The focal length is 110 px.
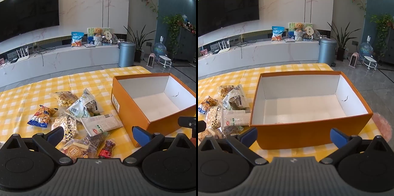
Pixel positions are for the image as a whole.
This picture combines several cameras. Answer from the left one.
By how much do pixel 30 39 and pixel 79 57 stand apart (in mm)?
831

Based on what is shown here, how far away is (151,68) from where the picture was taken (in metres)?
1.71

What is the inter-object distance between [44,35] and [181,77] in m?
2.38

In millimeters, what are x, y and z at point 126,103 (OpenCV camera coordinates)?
(78, 15, 300)

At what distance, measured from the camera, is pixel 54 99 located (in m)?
0.45

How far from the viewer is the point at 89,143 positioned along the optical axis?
0.27m

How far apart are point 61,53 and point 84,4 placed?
33.59 inches

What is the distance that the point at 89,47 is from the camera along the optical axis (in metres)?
1.50

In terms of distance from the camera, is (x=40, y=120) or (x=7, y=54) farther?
(x=7, y=54)

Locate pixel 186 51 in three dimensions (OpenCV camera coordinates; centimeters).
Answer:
(227.1, -122.6, 204.4)

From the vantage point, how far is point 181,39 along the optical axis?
1.80 m

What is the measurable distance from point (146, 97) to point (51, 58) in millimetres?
1363

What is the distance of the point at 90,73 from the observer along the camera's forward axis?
0.62 meters

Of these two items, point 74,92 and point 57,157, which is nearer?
point 57,157

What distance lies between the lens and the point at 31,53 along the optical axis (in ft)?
4.57

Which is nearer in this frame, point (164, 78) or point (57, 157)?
point (57, 157)

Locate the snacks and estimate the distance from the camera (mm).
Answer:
[73, 117], 341 mm

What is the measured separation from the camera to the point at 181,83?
1.209 feet
